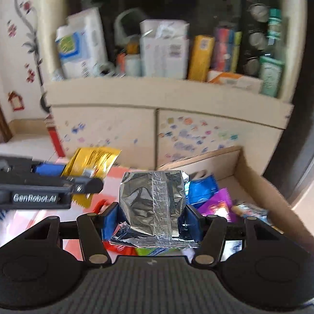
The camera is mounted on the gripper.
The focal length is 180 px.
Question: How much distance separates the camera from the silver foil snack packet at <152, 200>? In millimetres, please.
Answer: Depth: 125mm.

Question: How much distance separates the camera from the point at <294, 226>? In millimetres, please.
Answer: Depth: 227mm.

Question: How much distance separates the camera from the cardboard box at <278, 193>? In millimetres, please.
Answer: Depth: 266mm.

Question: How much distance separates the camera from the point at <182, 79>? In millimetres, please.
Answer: Depth: 302mm.

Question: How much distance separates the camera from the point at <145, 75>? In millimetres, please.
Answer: Depth: 309mm.

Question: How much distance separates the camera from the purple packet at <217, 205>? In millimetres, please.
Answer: Depth: 252mm.

